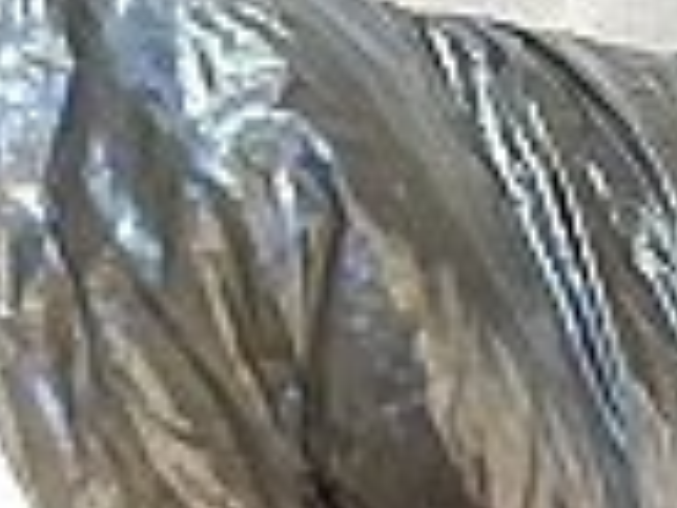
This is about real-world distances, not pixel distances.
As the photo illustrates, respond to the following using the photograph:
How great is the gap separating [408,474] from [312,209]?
0.05 metres

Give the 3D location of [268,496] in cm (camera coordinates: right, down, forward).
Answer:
(-1.3, 4.5, 12.1)

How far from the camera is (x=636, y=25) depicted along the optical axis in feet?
2.75

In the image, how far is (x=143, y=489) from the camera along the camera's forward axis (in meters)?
0.12

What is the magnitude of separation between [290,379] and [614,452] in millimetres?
59

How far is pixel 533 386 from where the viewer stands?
11.2cm

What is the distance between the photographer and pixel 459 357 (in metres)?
0.11

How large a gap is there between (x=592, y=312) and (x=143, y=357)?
8.4 cm

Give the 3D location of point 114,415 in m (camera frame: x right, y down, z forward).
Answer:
(-0.040, 0.029, 0.118)

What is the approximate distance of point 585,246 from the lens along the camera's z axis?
0.13 m

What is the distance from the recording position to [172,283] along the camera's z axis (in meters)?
0.12

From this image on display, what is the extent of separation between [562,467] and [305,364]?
0.05 meters

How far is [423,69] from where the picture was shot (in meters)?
0.14

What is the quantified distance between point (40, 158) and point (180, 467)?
2.66 inches

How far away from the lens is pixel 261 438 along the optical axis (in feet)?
0.40

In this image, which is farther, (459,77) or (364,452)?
(459,77)

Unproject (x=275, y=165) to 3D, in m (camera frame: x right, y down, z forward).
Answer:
(-0.012, -0.017, 0.126)

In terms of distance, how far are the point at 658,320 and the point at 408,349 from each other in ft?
0.18

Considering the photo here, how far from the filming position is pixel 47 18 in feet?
0.46
